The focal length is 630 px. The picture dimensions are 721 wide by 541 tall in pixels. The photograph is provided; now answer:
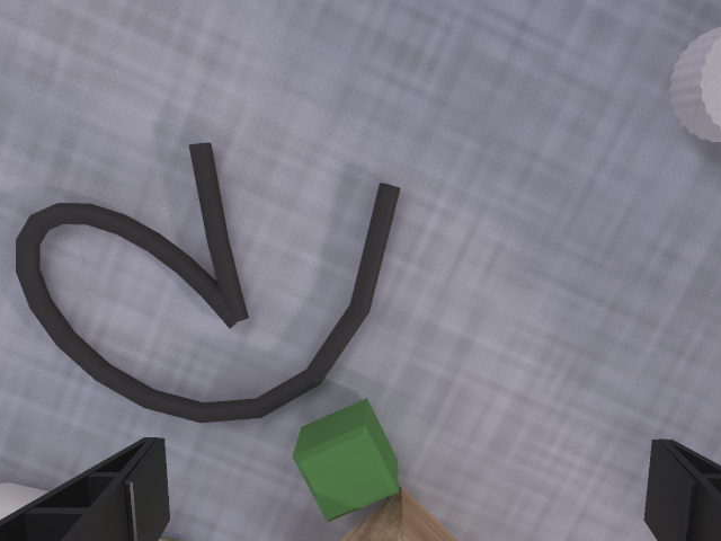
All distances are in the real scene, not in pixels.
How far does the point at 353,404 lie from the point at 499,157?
0.078m

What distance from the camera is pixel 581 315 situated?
0.556ft

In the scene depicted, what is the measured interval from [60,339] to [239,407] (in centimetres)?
5.0

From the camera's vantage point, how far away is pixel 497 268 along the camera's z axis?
16.8cm

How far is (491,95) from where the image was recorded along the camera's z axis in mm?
159

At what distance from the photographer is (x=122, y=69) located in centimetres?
16.2

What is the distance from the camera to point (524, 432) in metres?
0.176

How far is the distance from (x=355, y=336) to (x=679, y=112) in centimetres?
10.2

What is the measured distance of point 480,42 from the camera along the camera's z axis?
15.7cm

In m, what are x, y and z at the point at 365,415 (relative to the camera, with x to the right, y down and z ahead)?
(0.001, 0.037, 0.163)

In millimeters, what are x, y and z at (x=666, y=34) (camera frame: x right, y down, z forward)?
(77, -60, 155)

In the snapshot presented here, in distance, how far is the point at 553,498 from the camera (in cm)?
18.0

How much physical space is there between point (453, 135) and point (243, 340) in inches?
3.10

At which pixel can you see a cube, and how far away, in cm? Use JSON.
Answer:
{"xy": [347, 460], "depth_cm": 15.8}

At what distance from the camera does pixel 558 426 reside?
17.6 centimetres
